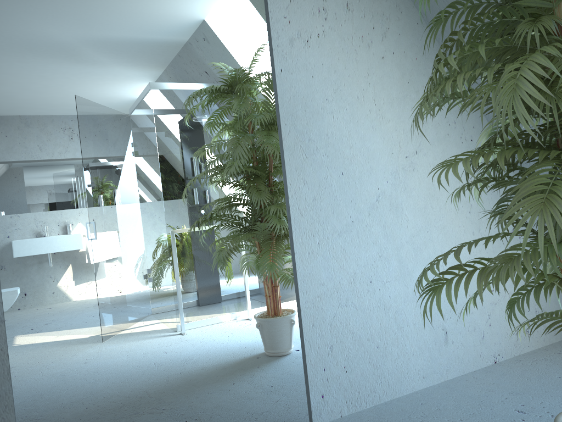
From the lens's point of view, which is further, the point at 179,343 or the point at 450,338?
the point at 450,338

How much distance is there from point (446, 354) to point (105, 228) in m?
1.75

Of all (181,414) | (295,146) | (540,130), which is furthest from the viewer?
(295,146)

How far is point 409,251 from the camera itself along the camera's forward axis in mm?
2374

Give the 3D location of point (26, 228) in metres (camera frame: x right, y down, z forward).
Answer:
(-0.86, 0.06, 1.65)

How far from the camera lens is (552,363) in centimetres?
252

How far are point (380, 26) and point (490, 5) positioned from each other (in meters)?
0.86

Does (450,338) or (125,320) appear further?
(450,338)

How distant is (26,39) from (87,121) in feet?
1.08

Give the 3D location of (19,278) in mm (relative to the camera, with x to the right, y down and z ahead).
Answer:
(-878, 226, 1634)

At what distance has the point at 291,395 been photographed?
6.80 feet

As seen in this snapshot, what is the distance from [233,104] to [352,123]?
580 millimetres

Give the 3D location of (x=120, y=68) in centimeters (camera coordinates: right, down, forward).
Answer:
(-60, -53, 181)

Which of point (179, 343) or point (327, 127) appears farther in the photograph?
point (327, 127)

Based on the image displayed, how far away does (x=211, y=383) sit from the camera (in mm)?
1918

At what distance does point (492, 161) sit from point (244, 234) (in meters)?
0.97

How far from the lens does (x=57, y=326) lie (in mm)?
1681

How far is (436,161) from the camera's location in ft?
8.13

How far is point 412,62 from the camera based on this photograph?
243 cm

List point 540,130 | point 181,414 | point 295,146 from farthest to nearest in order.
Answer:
point 295,146
point 181,414
point 540,130

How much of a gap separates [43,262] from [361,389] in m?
1.45

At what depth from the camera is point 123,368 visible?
177cm

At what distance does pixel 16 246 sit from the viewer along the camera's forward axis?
163 cm
